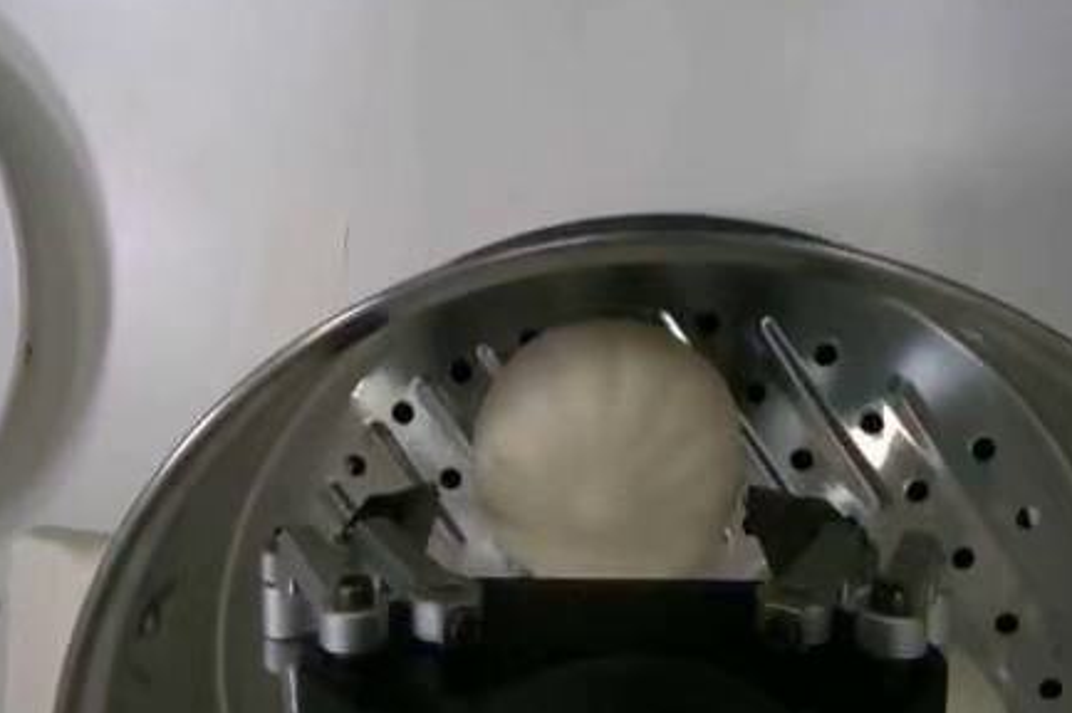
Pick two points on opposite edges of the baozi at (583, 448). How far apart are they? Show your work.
Actual size ≈ 7.5 cm
Edges: (474, 448), (741, 448)
Size in the image = 741 - 474 = 267 px
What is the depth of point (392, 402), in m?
0.248
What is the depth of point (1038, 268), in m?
0.370
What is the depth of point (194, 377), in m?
0.409
